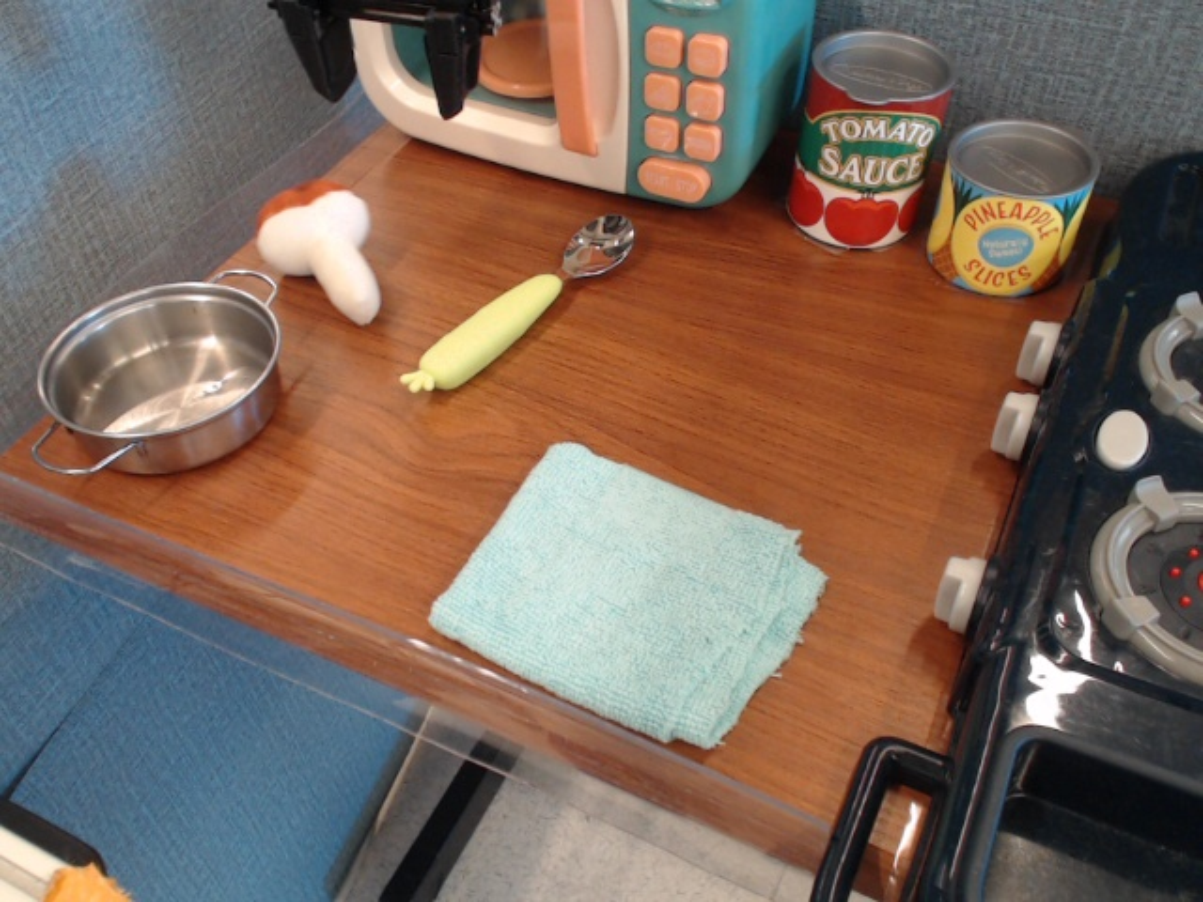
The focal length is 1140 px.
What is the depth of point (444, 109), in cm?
48.8
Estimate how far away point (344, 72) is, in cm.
50.6
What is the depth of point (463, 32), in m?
0.458
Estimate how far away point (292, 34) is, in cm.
47.6
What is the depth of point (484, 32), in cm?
46.1
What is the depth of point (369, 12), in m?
0.468
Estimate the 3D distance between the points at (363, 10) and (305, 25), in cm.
2.5
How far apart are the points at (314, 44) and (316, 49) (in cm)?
0.3
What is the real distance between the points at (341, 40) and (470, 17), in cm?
7.3
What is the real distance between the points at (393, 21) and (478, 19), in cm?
3.8
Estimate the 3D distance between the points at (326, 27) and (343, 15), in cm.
1.3
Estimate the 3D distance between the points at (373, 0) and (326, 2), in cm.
2.2
